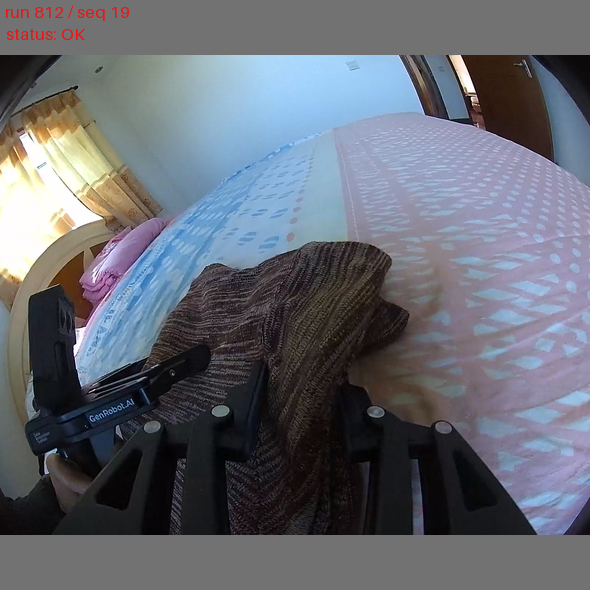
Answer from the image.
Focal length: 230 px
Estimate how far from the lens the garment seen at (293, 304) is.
0.121 m
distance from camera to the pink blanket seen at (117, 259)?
0.945 m
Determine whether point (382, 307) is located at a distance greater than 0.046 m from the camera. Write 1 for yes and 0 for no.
1
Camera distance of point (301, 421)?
0.082 m
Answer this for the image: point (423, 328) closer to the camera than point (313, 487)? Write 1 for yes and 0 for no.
0
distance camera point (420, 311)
0.113 m
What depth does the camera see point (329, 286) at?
0.119 m
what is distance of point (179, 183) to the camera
2.014 m
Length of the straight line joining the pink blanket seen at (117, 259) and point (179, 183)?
1.483 m
